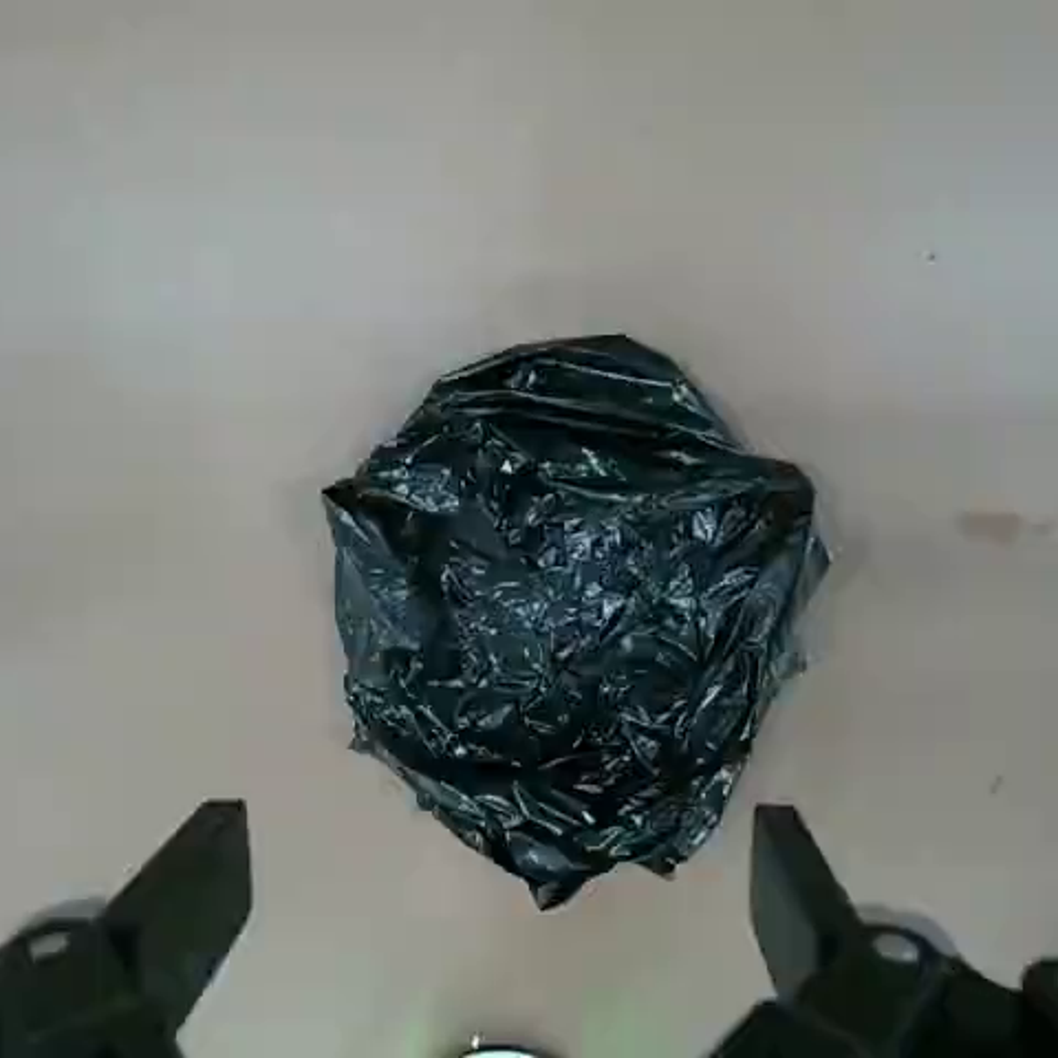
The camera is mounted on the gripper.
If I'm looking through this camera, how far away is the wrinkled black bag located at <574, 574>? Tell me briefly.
I'd estimate 23.9 inches.
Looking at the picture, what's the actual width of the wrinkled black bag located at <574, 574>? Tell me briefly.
roughly 12.7 inches
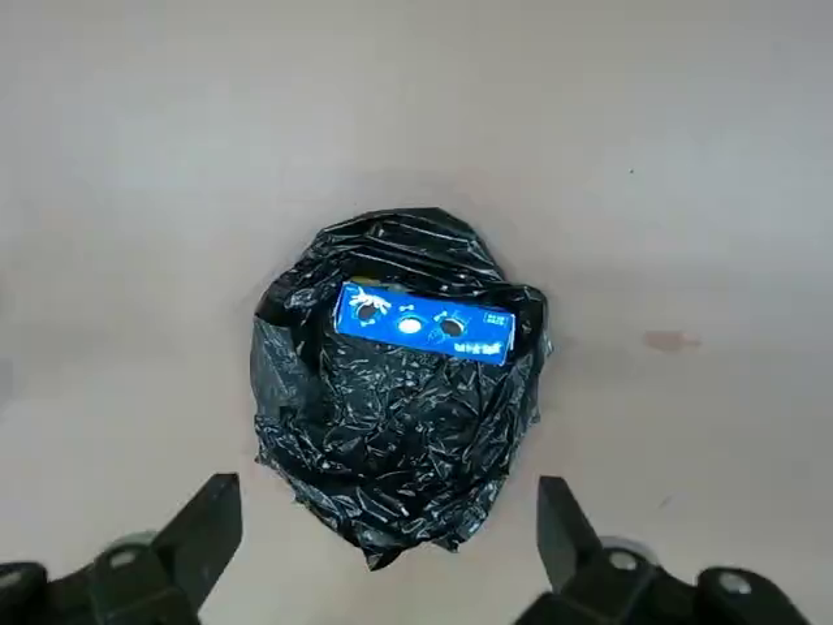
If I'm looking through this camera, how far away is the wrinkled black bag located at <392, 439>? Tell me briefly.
I'd estimate 23.2 inches.
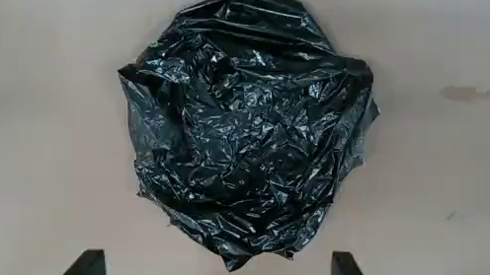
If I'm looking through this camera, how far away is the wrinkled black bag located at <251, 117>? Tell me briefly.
I'd estimate 21.4 inches.
